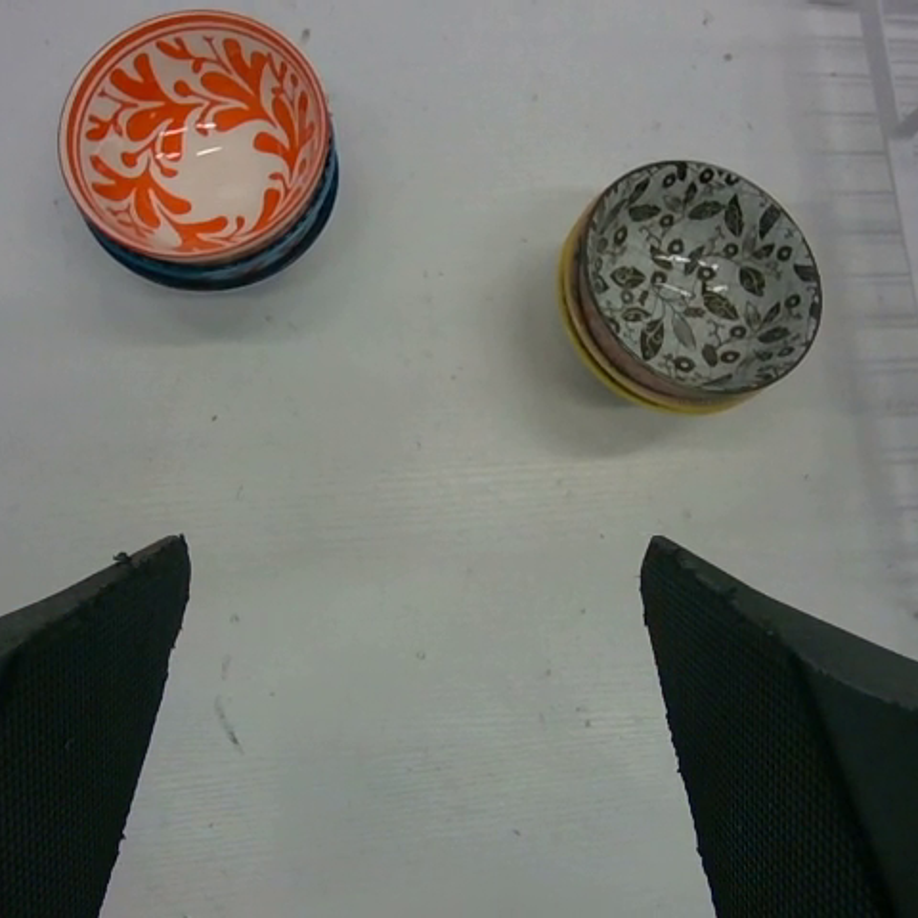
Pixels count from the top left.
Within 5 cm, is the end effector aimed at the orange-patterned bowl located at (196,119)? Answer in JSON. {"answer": false}
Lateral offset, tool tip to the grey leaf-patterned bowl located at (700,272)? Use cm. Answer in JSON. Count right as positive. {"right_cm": 14.2}
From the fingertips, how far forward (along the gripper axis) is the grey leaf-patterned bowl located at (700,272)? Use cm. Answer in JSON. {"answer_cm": 25.2}
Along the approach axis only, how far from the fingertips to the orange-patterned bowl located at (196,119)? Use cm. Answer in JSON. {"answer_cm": 28.2}
